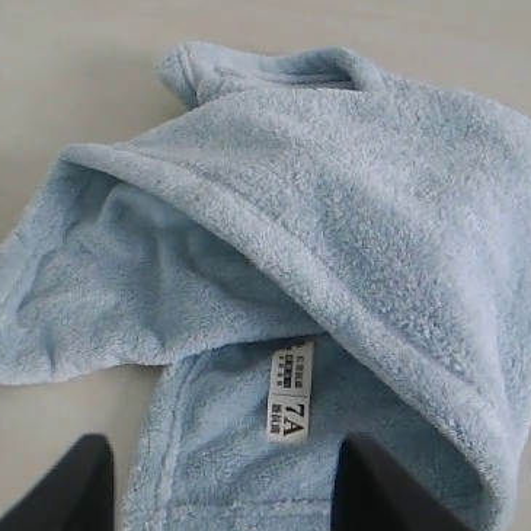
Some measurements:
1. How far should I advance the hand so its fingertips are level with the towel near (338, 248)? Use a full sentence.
Along the tool axis, the towel sits beyond the tool tip by 22.5 centimetres.
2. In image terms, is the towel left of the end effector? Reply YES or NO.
NO
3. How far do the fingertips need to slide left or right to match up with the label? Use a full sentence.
Measured sideways from the fingers, the position of the label is 3.5 centimetres to the right.
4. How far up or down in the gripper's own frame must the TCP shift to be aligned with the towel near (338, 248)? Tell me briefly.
It's 2.6 centimetres down.
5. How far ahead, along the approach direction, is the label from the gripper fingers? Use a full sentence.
The along-axis distance from the fingertips to the label works out to 22.7 centimetres.
